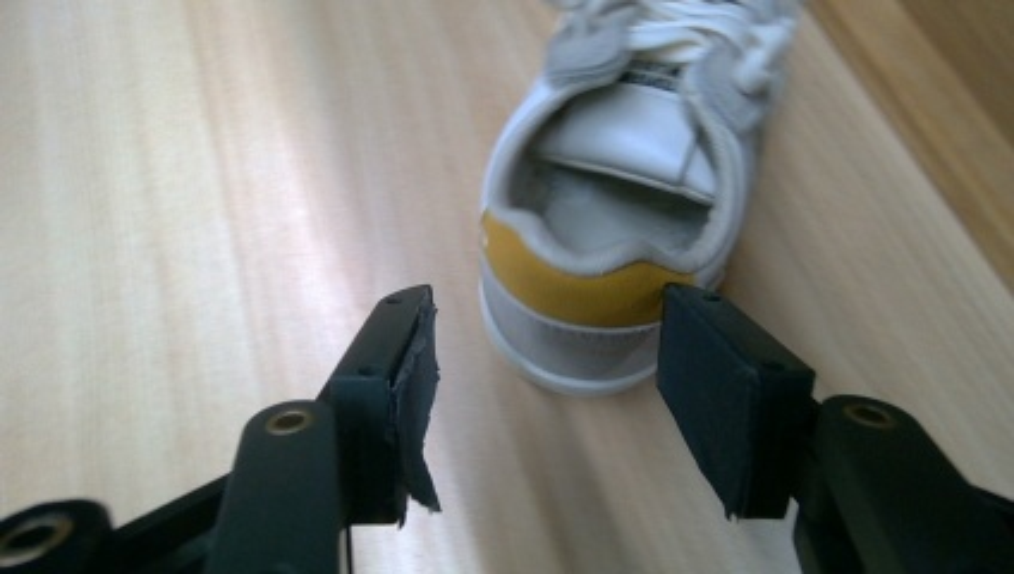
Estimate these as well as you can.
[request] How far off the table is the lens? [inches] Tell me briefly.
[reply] The lens's height over the table is 6.3 inches.
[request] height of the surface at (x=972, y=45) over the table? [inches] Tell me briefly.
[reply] Measured up from the table, the surface at (x=972, y=45) is at 0.0 inches.
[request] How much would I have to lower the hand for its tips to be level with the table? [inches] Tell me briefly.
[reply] The fingertips are 2.0 inches off the table.
